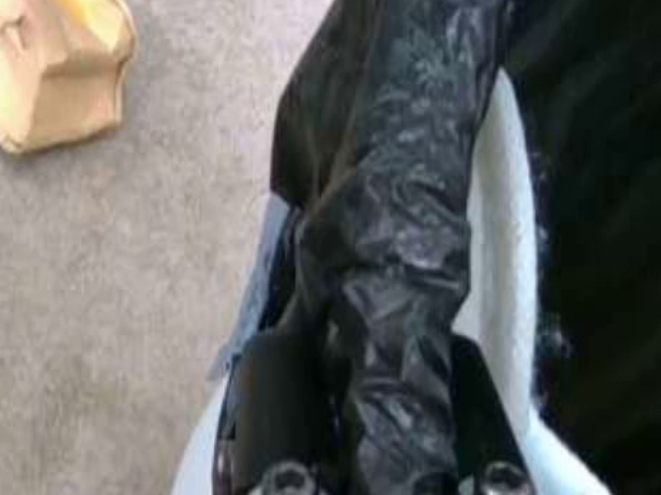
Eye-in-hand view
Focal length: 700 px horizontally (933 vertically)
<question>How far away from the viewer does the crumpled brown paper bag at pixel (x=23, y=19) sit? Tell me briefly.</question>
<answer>Around 49.4 cm.</answer>
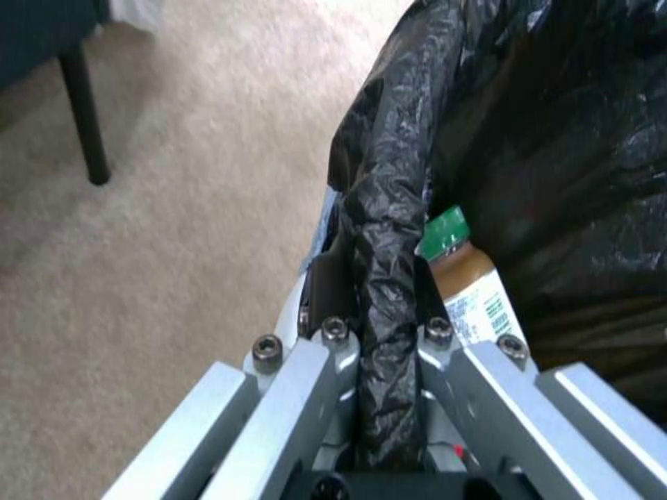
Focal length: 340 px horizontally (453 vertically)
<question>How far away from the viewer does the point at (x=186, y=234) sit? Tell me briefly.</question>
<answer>Around 49.0 cm.</answer>
